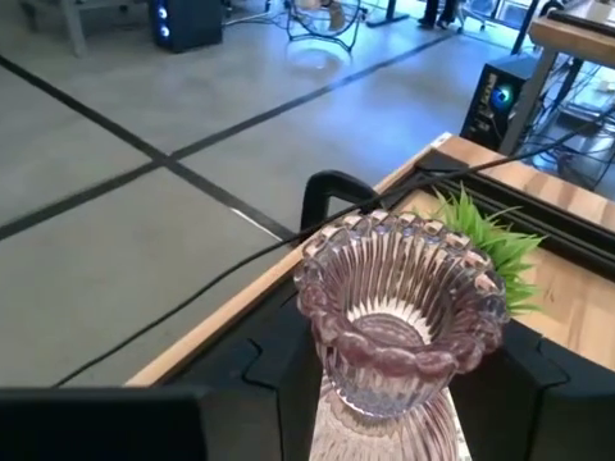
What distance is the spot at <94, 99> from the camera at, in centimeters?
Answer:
about 261.5 centimeters
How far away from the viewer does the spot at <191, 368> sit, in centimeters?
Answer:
about 33.7 centimeters
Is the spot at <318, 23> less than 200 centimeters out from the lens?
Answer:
no
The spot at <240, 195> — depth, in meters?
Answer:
about 1.995 meters
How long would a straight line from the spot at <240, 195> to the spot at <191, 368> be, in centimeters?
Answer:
about 169.5 centimeters
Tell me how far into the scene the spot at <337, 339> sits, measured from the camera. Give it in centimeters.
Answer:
about 7.1 centimeters
